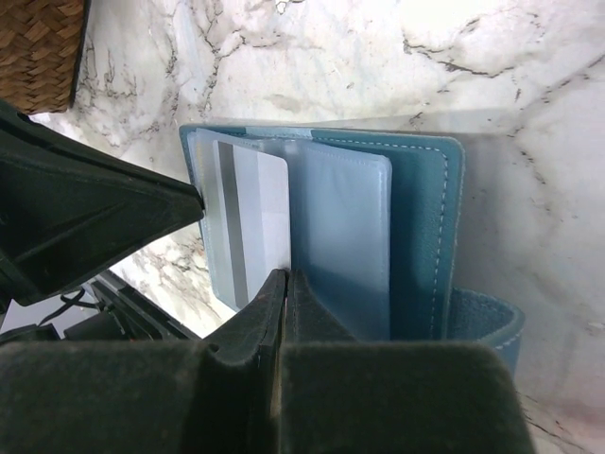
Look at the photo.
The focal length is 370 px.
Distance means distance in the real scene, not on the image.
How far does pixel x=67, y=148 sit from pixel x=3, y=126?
23 mm.
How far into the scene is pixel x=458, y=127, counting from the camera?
100 mm.
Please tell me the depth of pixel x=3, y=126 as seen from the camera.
147 mm.
